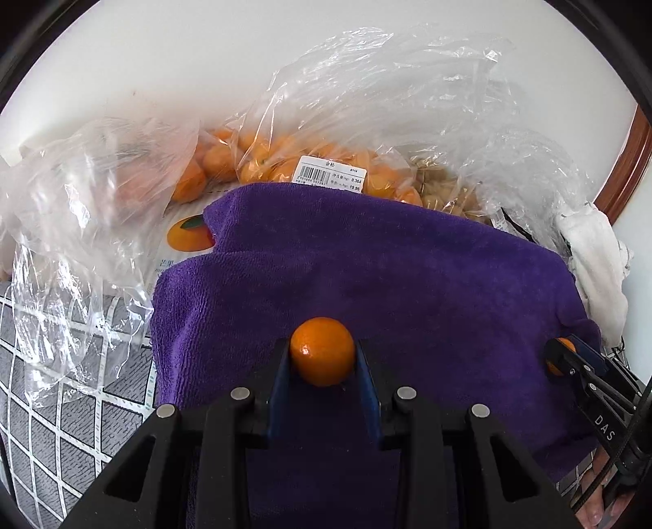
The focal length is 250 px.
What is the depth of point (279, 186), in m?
0.15
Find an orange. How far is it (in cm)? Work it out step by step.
Position in the image: (322, 348)
Edges: (308, 320), (339, 383)
Apparent size = sqrt((339 - 308)^2 + (383 - 320)^2) = 70 px
Actual size ≈ 3.2 cm
Distance = focal length * actual size / apparent size = 250 * 3.2 / 70 = 11.4 cm
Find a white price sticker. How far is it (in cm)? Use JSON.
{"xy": [313, 171], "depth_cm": 18.9}
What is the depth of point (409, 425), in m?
0.06
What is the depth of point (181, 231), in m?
0.17
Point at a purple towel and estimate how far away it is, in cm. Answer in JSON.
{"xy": [458, 304], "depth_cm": 16.5}
